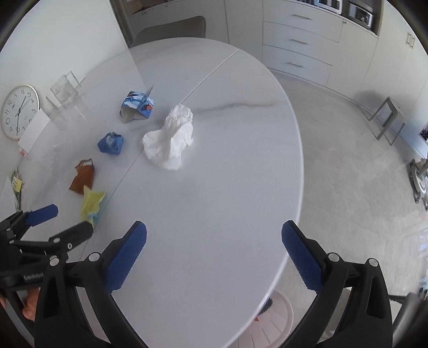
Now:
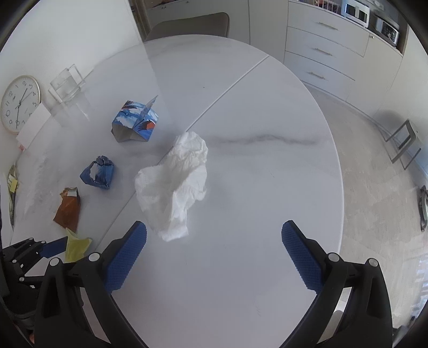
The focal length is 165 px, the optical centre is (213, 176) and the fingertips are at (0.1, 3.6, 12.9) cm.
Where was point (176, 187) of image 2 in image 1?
[173, 135]
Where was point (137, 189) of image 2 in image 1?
[144, 145]
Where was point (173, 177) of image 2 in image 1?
[170, 133]
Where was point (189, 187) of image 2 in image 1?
[181, 134]
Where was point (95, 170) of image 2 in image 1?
[109, 140]
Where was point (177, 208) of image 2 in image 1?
[174, 149]
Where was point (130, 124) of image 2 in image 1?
[135, 106]
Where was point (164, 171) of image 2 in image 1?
[163, 132]
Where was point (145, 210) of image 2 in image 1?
[151, 156]
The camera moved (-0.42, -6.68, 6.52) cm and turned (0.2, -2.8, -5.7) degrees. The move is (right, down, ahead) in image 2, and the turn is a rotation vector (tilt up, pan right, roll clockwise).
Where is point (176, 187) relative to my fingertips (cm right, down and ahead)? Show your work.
Match in image 1: (173, 135)
Lens distortion: small
Without the rotation = (173, 135) rotated by (-0.2, 2.8, 5.7) degrees = (186, 133)
Shift in y = 133 - 187 = -54 px
Pixels from centre = 133 - 176 = -43 px
Depth = (focal length * move down - pixels from centre * move ahead) / shift = (165 * (-6.68) - (-43) * 6.52) / (-54) = (-1102.2 - (-280.36)) / (-54) = -821.84 / (-54) = 15.2 cm
Right of the camera = (x - centre x) * depth / focal length = (176 - 213) * 15.2 / 165 = -3.4 cm
Down from the camera = (y - centre y) * depth / focal length = (187 - 176) * 15.2 / 165 = 1.0 cm
From the fingertips = (right, down, depth) - fingertips = (-3.4, 1.0, 15.2) - (0.1, 3.6, 12.9) = (-3.5, -2.6, 2.3) cm
Between the fingers? no
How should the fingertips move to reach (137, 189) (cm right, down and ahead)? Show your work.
Match in image 1: (144, 145)
Lens distortion: too large to triangulate
Estimated depth: about 16.0 cm
Right of the camera: about -8.0 cm
Down from the camera: about 1.4 cm
From the fingertips = (right, down, depth) - fingertips = (-8.0, 1.4, 16.0) - (0.1, 3.6, 12.9) = (-8.1, -2.2, 3.1) cm
Between the fingers? no
